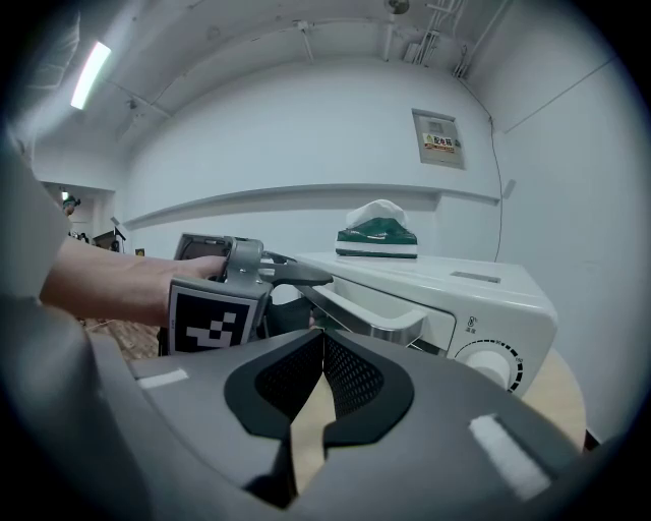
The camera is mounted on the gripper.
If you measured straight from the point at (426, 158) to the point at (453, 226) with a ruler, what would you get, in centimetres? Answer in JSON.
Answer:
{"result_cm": 57.7}
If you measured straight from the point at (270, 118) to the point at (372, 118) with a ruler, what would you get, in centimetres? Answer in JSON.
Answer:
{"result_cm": 87.4}
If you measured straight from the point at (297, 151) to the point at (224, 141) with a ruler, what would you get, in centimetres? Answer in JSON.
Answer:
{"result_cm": 79.9}
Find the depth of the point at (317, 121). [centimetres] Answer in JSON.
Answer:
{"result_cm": 100.1}
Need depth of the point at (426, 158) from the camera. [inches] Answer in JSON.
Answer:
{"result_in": 37.5}
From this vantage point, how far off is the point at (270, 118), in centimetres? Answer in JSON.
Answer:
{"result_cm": 103.4}
